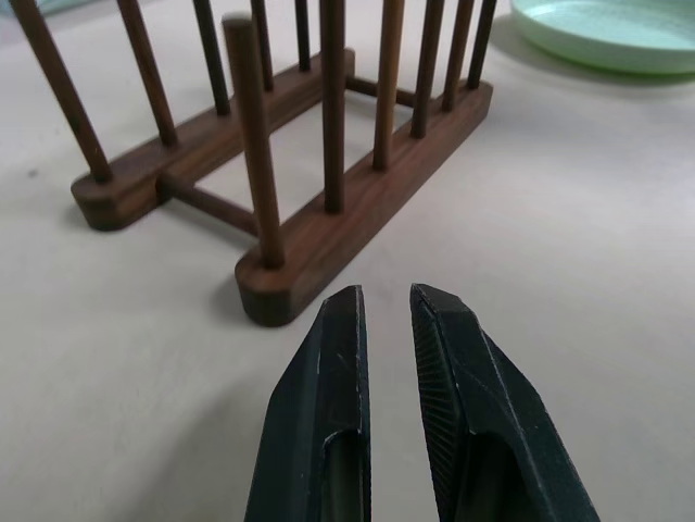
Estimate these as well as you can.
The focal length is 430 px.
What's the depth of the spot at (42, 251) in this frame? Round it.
Around 18 cm.
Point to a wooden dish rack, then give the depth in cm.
(327, 218), 17 cm
